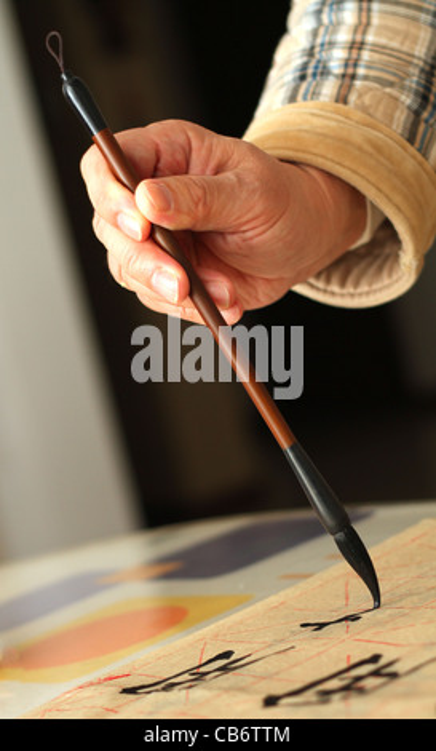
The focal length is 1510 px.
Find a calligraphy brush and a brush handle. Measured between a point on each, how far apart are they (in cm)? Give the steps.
Calligraphy brush: at (219, 329), depth ≈ 61.9 cm
Brush handle: at (202, 301), depth ≈ 63.2 cm
Gap across the image ≈ 1.4 cm
Depth gap = 63.2 - 61.9 = 1.3 cm
Total distance = √(gap across the image² + depth gap²) = √(1.4² + 1.3²) = 1.9 cm
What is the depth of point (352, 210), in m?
0.786
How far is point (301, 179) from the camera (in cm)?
73.7
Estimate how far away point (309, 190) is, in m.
0.744
